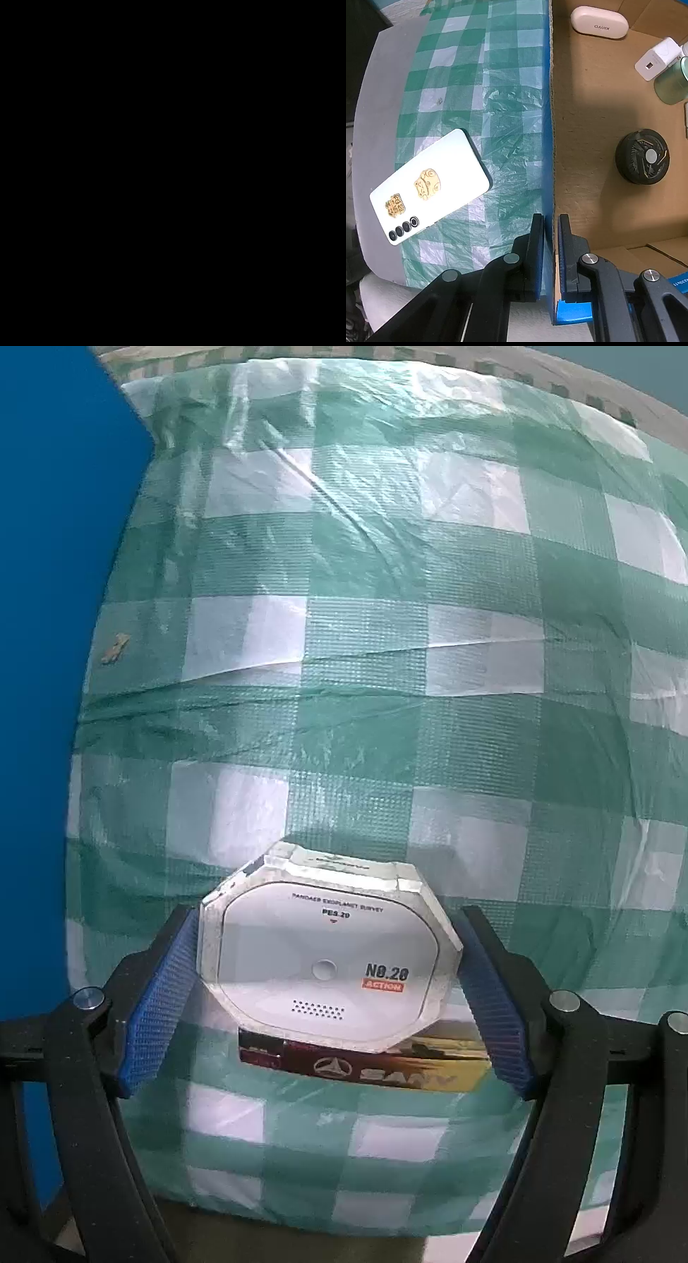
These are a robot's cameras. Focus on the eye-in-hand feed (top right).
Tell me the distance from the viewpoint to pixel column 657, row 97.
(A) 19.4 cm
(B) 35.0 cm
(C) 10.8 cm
A
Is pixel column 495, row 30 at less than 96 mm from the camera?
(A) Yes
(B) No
B
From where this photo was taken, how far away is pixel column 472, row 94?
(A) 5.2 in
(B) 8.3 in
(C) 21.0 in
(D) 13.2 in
B
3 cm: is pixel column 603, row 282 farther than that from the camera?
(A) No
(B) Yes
B
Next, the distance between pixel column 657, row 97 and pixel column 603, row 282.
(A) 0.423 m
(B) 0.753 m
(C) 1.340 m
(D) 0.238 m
D
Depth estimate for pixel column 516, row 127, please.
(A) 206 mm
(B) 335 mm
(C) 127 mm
A
